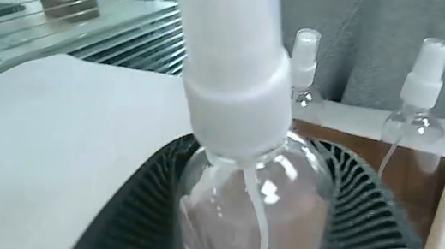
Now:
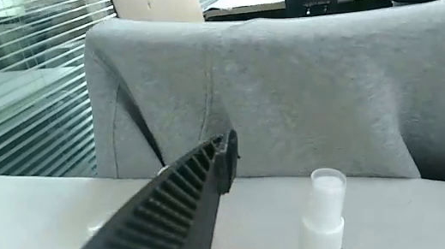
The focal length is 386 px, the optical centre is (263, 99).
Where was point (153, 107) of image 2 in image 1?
hidden
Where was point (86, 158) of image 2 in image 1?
hidden
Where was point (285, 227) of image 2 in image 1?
hidden
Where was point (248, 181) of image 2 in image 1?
[335, 108]
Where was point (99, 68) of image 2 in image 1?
out of view
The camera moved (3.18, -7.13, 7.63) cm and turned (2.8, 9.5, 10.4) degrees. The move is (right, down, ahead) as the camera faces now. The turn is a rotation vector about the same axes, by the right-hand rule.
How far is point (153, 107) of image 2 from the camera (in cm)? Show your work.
Match in image 1: hidden, so can't triangulate
Estimated depth ≈ 43.8 cm
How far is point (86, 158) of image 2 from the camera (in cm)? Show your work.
Match in image 1: hidden, so can't triangulate
Estimated depth ≈ 107.8 cm
